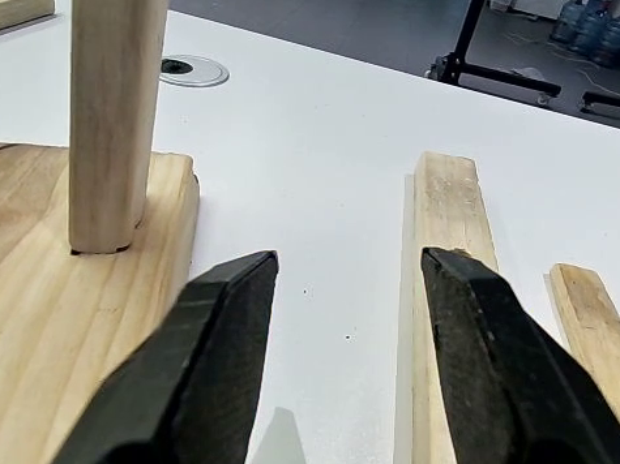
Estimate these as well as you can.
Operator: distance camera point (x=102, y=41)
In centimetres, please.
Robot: 11.1
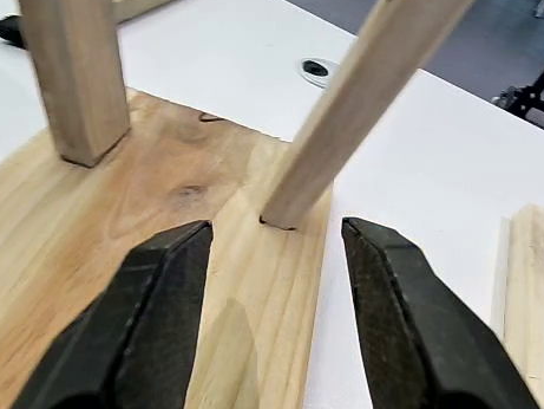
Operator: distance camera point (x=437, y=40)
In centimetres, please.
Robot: 11.0
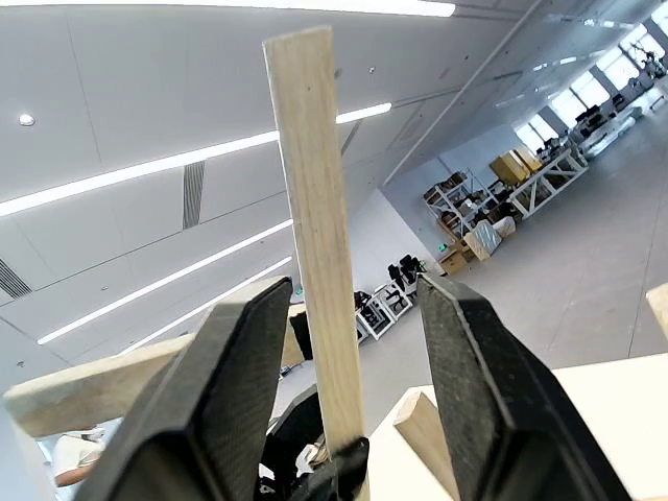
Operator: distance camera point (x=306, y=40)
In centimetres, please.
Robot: 9.4
